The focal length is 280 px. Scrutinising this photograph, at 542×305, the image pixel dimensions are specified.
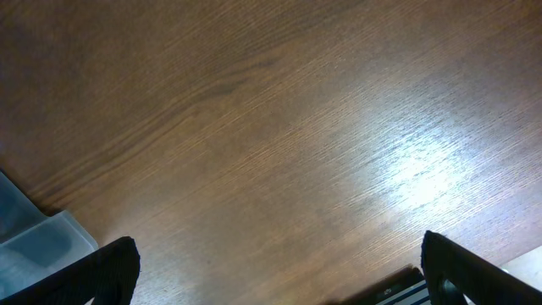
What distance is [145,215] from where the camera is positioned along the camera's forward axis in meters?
0.327

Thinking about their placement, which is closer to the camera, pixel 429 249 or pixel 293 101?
pixel 429 249

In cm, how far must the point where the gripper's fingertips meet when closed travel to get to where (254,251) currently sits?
26.6

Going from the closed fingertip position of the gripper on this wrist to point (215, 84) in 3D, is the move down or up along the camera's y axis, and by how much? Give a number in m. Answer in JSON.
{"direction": "up", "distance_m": 0.105}

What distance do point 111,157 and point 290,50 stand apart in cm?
22.8

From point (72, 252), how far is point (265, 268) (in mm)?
228

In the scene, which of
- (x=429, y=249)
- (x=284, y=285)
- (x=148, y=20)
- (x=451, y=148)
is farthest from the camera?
(x=284, y=285)

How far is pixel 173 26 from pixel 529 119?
0.402 metres

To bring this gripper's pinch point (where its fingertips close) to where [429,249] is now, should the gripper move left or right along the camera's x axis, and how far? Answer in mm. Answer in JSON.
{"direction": "right", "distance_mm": 53}

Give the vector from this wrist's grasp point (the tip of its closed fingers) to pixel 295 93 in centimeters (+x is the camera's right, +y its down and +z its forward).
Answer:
(2.9, -9.7, 19.9)

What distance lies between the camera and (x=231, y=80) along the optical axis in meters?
0.288

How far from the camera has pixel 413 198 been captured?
1.089ft

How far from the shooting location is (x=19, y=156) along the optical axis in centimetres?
30.3

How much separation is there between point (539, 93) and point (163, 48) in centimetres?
40.9

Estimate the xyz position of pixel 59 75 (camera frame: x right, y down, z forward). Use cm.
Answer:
(-21.6, -7.8, 28.2)

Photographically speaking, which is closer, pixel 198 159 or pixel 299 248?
pixel 198 159

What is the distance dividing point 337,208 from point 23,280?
346mm

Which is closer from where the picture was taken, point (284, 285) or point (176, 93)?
point (176, 93)

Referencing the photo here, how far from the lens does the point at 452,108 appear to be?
30.3 cm

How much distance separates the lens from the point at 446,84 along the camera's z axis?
0.295 meters

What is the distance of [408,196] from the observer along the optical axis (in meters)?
0.331

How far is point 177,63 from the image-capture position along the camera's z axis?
0.282 meters

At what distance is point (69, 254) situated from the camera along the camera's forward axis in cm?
31.1

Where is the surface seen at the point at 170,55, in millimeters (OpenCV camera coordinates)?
(-100, -98, 280)

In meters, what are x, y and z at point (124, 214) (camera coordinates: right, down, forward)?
(-0.172, 0.076, 0.326)

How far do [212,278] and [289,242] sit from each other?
110 mm

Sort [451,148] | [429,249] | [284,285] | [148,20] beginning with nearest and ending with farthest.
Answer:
[429,249], [148,20], [451,148], [284,285]
